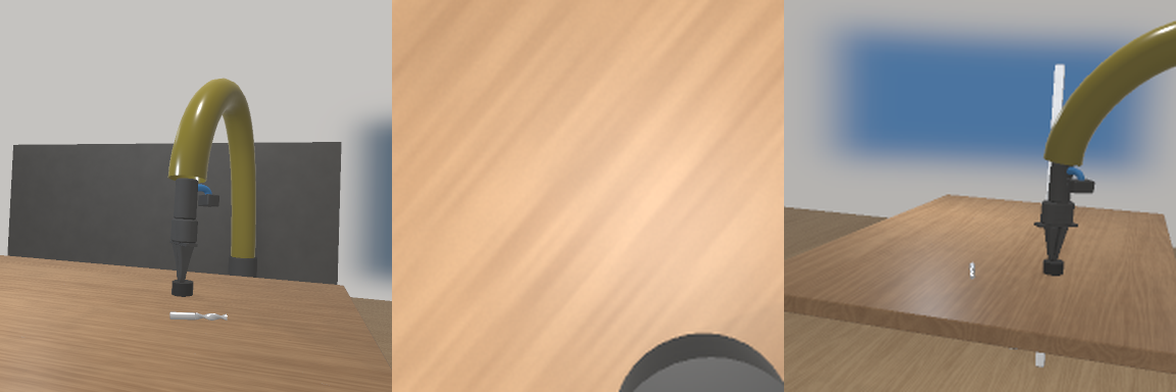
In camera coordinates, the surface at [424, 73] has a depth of 17.3 cm.
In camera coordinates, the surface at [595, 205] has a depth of 17.0 cm.
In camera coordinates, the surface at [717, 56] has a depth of 16.7 cm.
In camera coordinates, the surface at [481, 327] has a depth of 17.2 cm.
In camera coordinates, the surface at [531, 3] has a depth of 17.0 cm.
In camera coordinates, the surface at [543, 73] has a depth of 17.0 cm.
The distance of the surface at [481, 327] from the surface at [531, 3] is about 7.4 cm.
